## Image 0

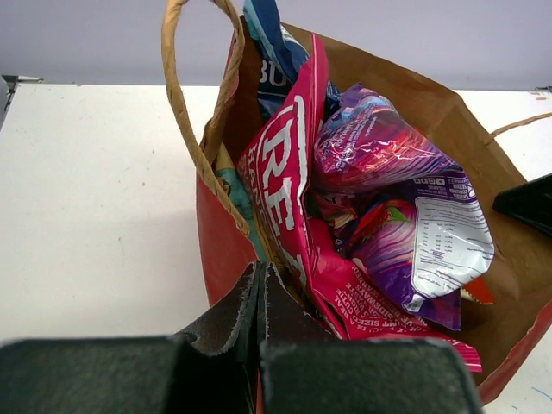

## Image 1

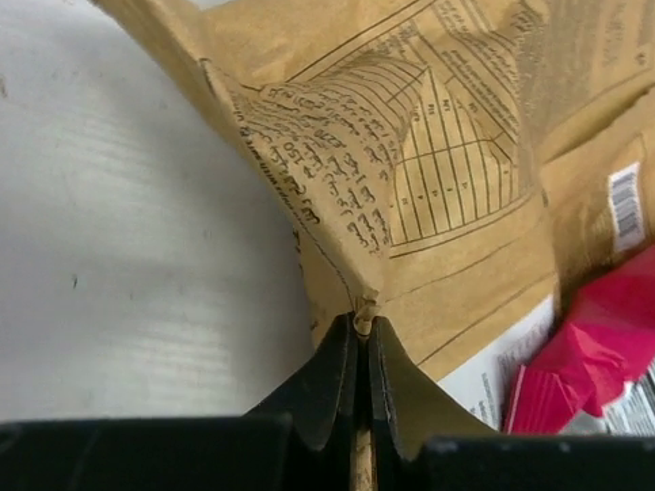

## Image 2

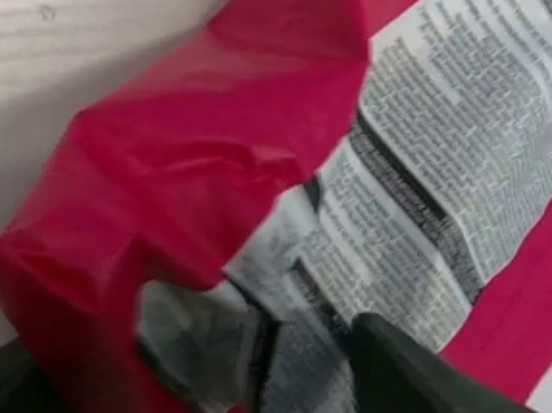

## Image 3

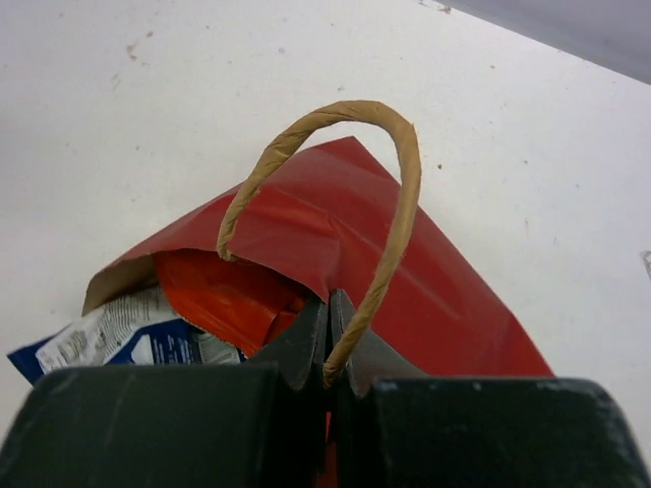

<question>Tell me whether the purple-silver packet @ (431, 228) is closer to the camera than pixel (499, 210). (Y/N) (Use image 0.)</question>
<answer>Y</answer>
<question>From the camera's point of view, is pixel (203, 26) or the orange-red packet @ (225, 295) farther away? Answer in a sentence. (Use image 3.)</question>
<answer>For the orange-red packet @ (225, 295) versus pixel (203, 26), the deeper object is pixel (203, 26).</answer>
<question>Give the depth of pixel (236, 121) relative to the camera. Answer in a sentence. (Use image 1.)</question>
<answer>Measured from the camera, pixel (236, 121) is 5.1 inches away.</answer>
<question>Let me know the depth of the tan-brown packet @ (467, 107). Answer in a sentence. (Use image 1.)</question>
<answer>The tan-brown packet @ (467, 107) has a depth from the camera of 7.2 inches.</answer>
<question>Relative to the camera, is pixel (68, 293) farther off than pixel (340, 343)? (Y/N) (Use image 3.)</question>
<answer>Y</answer>
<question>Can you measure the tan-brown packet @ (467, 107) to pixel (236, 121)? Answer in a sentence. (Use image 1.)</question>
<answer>As the crow flies, the tan-brown packet @ (467, 107) to pixel (236, 121) is 3.5 inches.</answer>
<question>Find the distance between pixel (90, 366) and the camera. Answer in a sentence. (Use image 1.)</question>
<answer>Pixel (90, 366) appears at a camera distance of 6.4 inches.</answer>
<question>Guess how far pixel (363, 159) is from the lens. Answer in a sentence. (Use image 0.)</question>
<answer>The depth of pixel (363, 159) is 5.6 inches.</answer>
